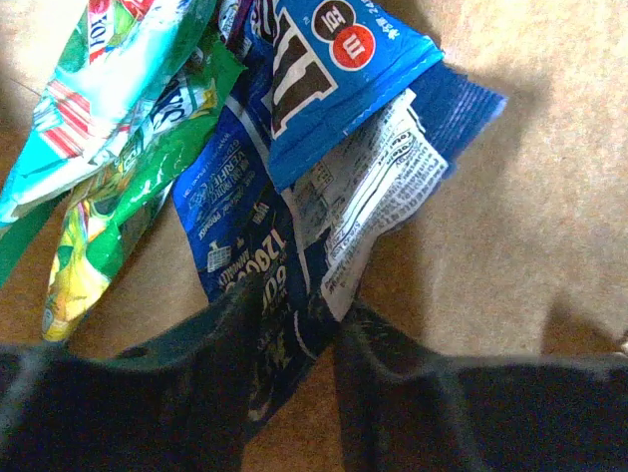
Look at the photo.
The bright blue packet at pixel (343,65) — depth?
114mm.
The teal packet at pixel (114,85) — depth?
143mm.
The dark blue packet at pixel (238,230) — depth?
169mm.
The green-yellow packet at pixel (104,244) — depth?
169mm.
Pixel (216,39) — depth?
162mm.
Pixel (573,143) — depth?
102mm.
